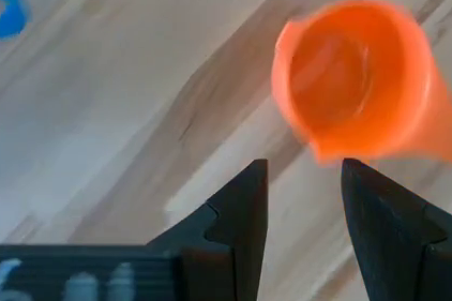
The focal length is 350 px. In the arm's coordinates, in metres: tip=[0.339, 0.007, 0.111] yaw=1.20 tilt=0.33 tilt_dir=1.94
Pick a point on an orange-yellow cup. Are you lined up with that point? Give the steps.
Orange-yellow cup: at (364, 96)
Going straight down, the gripper lands at: (248, 121)
Gap right in the image ≈ 0.078 m
Gap up in the image ≈ 0.014 m
Image right, in the arm's axes = (cos(yaw), sin(yaw)) = (cos(1.20), sin(1.20)) = (0.362, 0.932)
Image up, in the arm's axes = (-sin(yaw), cos(yaw)) = (-0.932, 0.362)
Move = gap right * image right + gap up * image up = 0.078 * (0.362, 0.932) + 0.014 * (-0.932, 0.362) = (0.015, 0.078) m
Goal = tip + move = (0.339, 0.007) + (0.015, 0.078) = (0.354, 0.085) m
Length of the move = sqrt(0.015^2 + 0.078^2) = 0.079 m
Lined up (within 0.02 m)? 0.079 >= 0.02, so no
